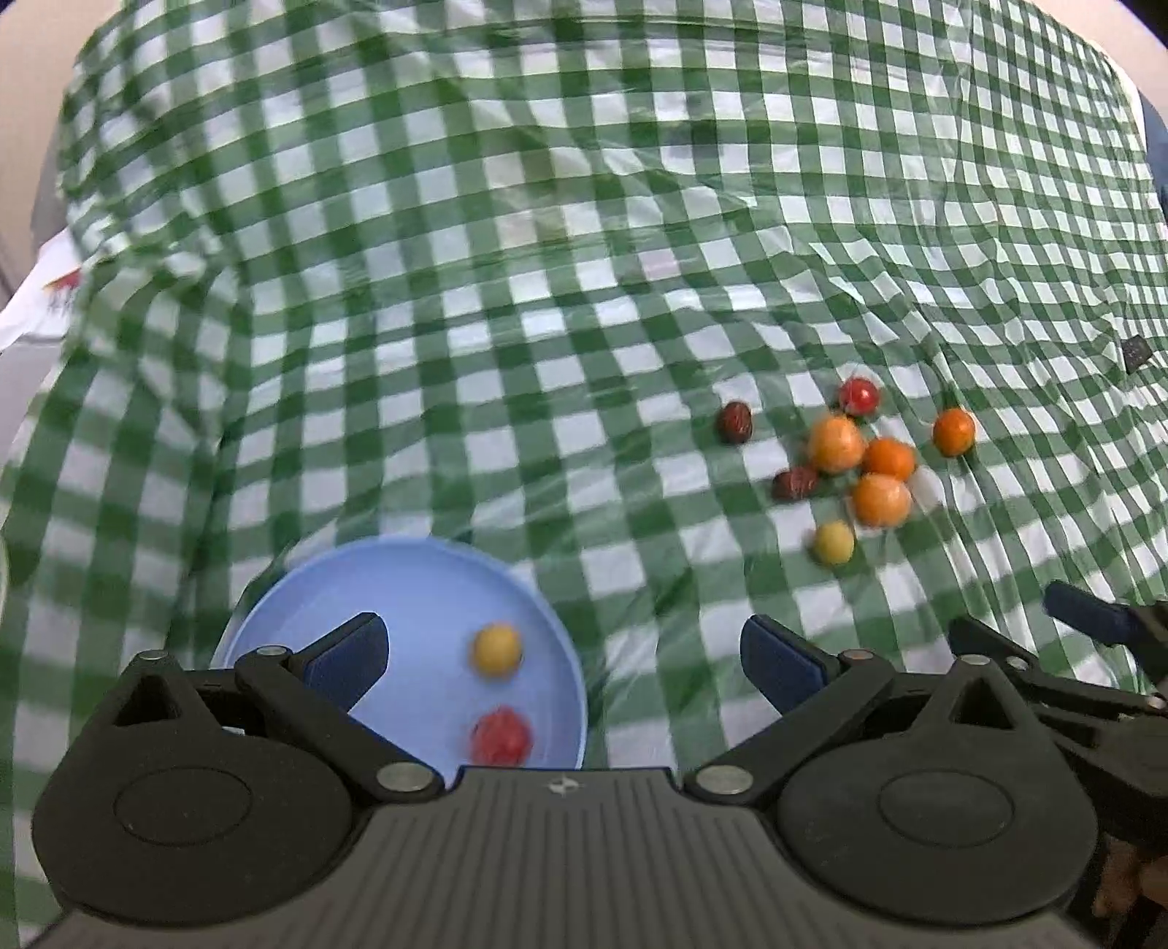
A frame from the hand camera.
**Judging by the image, which way, down or up, should the green checked cloth at (456, 268) go to reach the small yellow fruit at (496, 650)?
1: down
2: up**
1

**Does the small yellow fruit at (496, 650) span less than 0.05m in width?
1: Yes
2: No**
1

**Image-space vertical direction needed to move the blue plate at (436, 591) onto the green checked cloth at (456, 268): up or down?
1: up
2: down**
1

